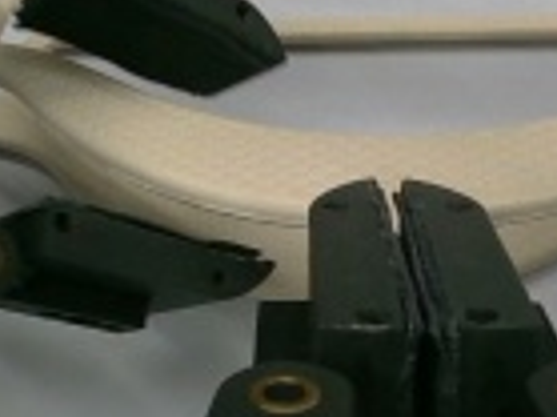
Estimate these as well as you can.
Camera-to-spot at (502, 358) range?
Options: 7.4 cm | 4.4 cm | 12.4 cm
7.4 cm
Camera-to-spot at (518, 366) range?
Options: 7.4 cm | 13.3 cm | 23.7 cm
7.4 cm
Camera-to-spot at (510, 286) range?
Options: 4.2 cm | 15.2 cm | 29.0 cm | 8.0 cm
8.0 cm
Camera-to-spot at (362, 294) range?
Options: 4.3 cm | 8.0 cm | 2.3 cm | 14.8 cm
8.0 cm
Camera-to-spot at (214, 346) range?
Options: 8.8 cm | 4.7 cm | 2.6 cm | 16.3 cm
16.3 cm
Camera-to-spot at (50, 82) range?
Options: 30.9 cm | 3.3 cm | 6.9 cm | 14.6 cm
14.6 cm
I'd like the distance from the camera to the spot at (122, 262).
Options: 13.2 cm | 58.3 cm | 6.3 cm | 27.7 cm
13.2 cm
